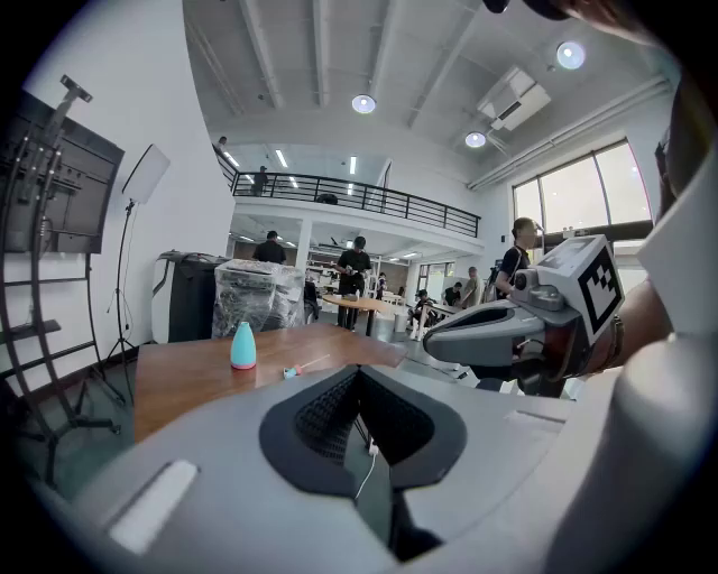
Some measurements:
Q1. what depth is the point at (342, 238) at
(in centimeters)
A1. 501.3 centimeters

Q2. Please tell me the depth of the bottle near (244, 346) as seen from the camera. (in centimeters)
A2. 43.7 centimeters

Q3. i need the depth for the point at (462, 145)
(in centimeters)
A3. 362.7 centimeters

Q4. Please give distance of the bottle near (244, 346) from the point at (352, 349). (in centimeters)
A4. 46.5 centimeters

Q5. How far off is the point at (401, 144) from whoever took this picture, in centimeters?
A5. 390.0 centimeters

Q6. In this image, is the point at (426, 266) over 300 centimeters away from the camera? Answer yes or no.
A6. Yes

